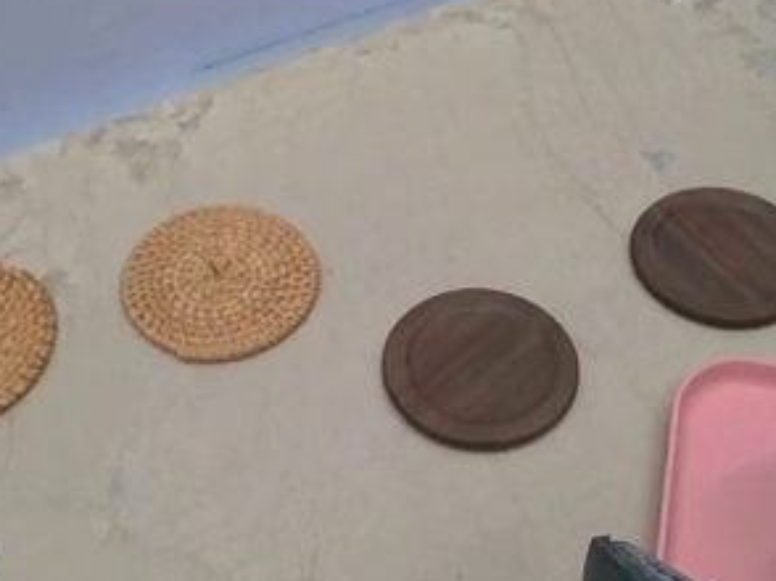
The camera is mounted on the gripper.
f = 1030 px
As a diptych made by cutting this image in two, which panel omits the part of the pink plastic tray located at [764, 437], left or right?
left

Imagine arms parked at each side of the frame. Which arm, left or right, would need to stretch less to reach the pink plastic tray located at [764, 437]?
right

